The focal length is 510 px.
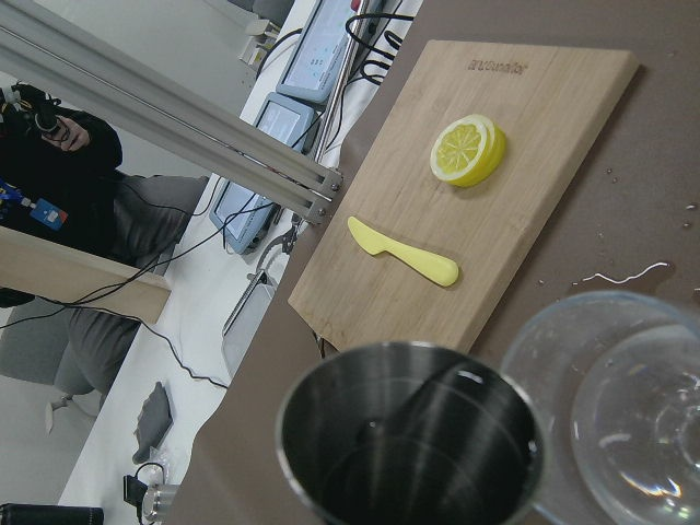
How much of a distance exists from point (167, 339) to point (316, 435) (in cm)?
99.0

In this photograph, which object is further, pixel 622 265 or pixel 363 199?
pixel 363 199

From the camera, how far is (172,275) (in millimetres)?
1224

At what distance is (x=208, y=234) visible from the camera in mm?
1134

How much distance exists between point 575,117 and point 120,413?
1167 mm

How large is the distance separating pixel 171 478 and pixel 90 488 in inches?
16.76

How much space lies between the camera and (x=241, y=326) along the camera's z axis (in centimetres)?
82.5

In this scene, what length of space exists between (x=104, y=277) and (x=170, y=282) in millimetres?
150

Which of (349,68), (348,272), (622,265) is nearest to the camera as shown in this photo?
(622,265)

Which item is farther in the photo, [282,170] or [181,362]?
[181,362]

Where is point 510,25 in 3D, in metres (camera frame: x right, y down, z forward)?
(0.151, -0.227, 0.481)

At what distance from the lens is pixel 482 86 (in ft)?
1.498

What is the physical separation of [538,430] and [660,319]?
5.3cm

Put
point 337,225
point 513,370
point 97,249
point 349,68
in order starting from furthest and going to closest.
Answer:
point 97,249 → point 349,68 → point 337,225 → point 513,370

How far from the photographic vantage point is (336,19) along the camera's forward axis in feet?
3.059

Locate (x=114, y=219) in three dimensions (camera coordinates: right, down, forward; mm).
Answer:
(-650, -127, 1400)

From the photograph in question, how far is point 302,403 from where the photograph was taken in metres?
0.199

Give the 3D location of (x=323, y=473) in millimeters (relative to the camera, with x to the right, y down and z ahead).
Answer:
(-11, 85, 207)

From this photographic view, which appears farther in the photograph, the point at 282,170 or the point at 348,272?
the point at 282,170

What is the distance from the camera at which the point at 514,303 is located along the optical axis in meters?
0.383

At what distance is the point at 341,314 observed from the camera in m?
0.503

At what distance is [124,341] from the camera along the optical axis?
53.30 inches

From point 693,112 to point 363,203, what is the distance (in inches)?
11.67
